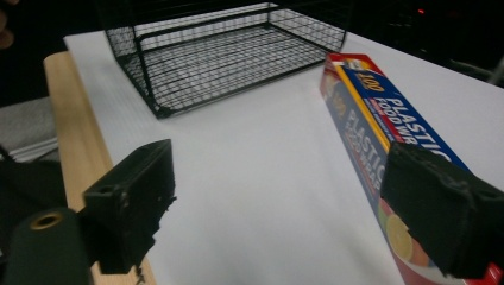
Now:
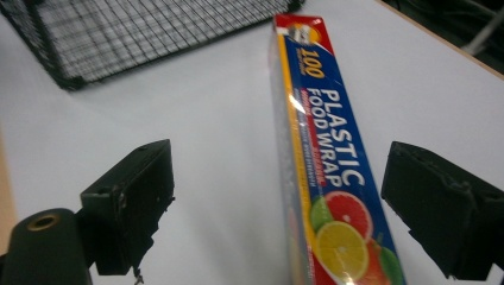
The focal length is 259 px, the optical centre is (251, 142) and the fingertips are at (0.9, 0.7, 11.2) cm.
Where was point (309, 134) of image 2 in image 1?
[389, 127]
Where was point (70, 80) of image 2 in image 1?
[161, 108]
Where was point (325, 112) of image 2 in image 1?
[395, 112]
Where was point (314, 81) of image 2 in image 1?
[377, 93]
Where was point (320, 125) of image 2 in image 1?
[395, 121]
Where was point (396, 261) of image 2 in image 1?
out of view
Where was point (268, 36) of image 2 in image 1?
[315, 76]
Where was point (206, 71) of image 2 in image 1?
[272, 101]
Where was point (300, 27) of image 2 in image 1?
[351, 61]
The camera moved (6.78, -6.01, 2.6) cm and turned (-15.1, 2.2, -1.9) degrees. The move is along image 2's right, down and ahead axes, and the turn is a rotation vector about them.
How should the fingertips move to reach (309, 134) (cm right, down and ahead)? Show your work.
Same point in image 1: (389, 127)
Lens distortion: small
With the camera's turn undone = (389, 127) rotated by (15.1, -2.2, 1.9) degrees = (384, 62)
Parallax in x = 384 - 309 = 75 px
Pixels from centre = 384 - 251 = 133 px
Depth = (focal length * move right - pixels from centre * move ahead) / parallax = (259 * 6.78 - 133 * 2.6) / 75 = (1756.02 - 345.8) / 75 = 1410.22 / 75 = 18.8 cm
Right of the camera = (x - centre x) * depth / focal length = (309 - 251) * 18.8 / 259 = 4.2 cm
Down from the camera = (y - centre y) * depth / focal length = (134 - 142) * 18.8 / 259 = -0.6 cm
Offset = (right, down, depth) - fingertips = (4.2, -0.6, 18.8) - (0.9, 0.7, 11.2) = (3.3, -1.3, 7.6) cm
Is that point where the fingertips would close? no
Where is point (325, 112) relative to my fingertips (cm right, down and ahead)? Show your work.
Same point in image 1: (395, 112)
Lens distortion: small
With the camera's turn undone = (395, 112) rotated by (15.1, -2.2, 1.9) degrees = (393, 45)
Parallax in x = 393 - 325 = 68 px
Pixels from centre = 393 - 251 = 142 px
Depth = (focal length * move right - pixels from centre * move ahead) / parallax = (259 * 6.78 - 142 * 2.6) / 68 = (1756.02 - 369.2) / 68 = 1386.82 / 68 = 20.4 cm
Right of the camera = (x - centre x) * depth / focal length = (325 - 251) * 20.4 / 259 = 5.8 cm
Down from the camera = (y - centre y) * depth / focal length = (112 - 142) * 20.4 / 259 = -2.4 cm
Offset = (right, down, depth) - fingertips = (5.8, -2.4, 20.4) - (0.9, 0.7, 11.2) = (4.9, -3.1, 9.2) cm
Is that point where the fingertips would close? no
